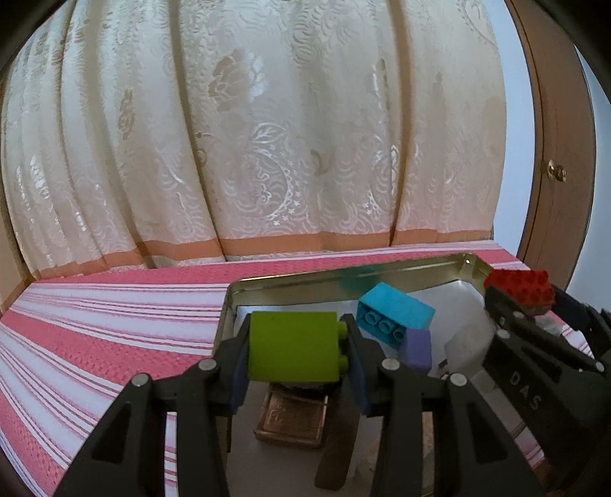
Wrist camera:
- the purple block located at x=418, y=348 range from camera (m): 0.139
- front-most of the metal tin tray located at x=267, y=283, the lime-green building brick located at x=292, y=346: lime-green building brick
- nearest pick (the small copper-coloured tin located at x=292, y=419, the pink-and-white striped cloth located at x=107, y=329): small copper-coloured tin
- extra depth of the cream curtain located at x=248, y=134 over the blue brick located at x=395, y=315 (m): 0.082
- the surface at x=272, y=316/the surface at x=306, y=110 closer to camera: surface at x=272, y=316
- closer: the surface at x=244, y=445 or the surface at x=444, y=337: surface at x=244, y=445
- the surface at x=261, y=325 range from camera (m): 0.098
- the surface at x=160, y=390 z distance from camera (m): 0.064
